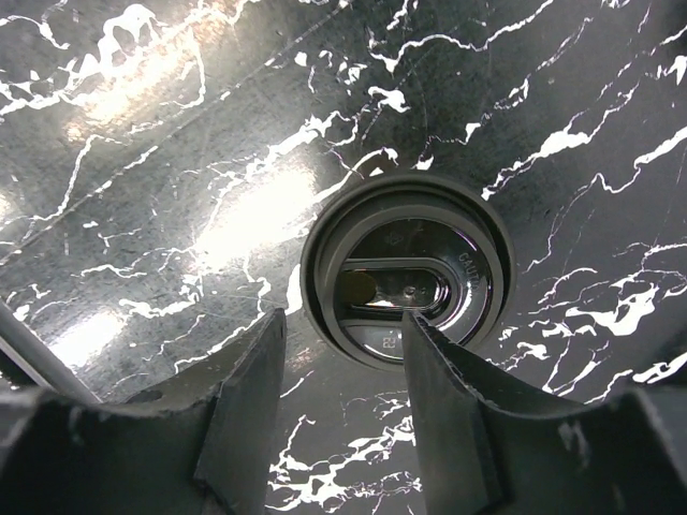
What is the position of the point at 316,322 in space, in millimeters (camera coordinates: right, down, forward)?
(-13, 25, 174)

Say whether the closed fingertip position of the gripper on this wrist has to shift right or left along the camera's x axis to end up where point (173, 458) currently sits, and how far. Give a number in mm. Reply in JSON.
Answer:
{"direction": "left", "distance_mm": 21}

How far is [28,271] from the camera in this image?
27.5cm

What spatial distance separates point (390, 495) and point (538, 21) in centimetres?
33.8

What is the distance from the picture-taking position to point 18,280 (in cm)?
27.8

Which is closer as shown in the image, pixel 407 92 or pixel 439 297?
pixel 439 297

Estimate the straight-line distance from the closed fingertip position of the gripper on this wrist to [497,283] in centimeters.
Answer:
5.9

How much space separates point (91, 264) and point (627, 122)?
1.111 ft

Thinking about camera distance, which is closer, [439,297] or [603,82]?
[439,297]

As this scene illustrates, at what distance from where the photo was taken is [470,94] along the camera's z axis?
0.769 feet

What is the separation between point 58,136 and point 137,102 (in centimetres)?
5.4

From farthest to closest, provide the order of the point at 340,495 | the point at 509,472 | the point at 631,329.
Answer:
the point at 340,495
the point at 631,329
the point at 509,472

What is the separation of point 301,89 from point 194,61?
0.06 metres

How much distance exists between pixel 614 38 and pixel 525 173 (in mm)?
82

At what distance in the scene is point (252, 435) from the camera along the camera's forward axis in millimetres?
97

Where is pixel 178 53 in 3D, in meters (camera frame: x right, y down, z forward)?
(-0.094, -0.116, 0.231)

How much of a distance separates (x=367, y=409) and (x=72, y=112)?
269 millimetres

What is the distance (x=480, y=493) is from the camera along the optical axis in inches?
2.62

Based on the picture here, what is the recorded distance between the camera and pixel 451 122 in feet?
0.79

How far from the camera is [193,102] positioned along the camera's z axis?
239 millimetres

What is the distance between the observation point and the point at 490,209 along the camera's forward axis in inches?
6.30

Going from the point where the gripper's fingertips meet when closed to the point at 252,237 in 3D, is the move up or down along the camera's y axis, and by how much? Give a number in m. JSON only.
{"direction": "up", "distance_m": 0.035}

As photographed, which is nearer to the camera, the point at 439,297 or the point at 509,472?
the point at 509,472

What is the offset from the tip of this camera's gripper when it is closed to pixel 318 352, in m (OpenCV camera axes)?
(-0.018, 0.043, 0.141)

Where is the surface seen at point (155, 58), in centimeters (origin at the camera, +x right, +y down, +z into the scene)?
(-10.7, -11.3, 23.2)

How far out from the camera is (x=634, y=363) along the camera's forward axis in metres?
0.29

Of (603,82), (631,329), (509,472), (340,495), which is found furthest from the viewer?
(340,495)
